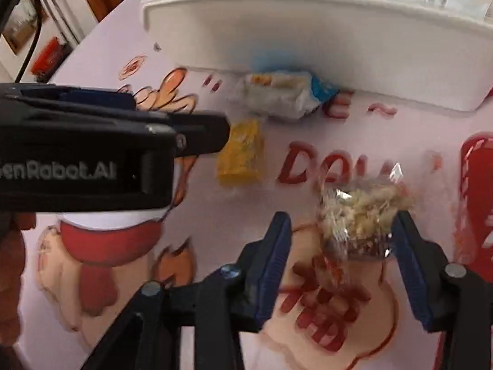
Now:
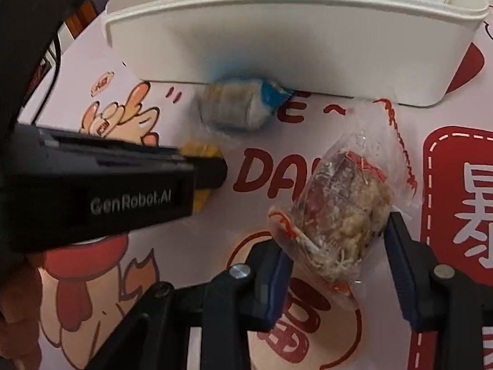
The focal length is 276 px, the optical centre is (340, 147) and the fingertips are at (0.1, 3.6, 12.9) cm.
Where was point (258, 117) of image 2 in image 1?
[305, 111]
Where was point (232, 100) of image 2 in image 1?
[280, 92]
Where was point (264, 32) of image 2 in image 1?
[316, 29]
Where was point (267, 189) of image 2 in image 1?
[312, 183]
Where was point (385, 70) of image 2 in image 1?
[428, 75]
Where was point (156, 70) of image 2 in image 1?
[195, 58]
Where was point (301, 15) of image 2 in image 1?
[351, 16]
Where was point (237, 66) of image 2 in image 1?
[279, 60]
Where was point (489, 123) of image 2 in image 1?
out of view
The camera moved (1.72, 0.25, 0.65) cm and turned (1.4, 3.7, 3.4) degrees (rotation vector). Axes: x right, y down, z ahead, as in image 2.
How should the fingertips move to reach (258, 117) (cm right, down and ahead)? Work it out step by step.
Same point in image 1: (305, 111)
Lens distortion: too large to triangulate
Depth by eye ~ 16.8 cm
Right of the camera ~ -5.2 cm
Down from the camera ~ -1.9 cm
Offset = (right, down, depth) - fingertips = (-5.2, -1.9, 16.8) - (0.1, 3.6, 12.9) = (-5.3, -5.5, 3.9) cm
Is that point where the fingertips would close? no
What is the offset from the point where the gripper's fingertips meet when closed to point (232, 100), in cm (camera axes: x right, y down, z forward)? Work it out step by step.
Same point in image 1: (280, 92)
Lens distortion: too large to triangulate
Depth by eye ~ 16.5 cm
Right of the camera ~ -6.9 cm
Down from the camera ~ -3.0 cm
Offset = (right, down, depth) - fingertips = (-6.9, -3.0, 16.5) - (0.1, 3.6, 12.9) = (-7.0, -6.6, 3.6) cm
Is that point where the fingertips would close? no
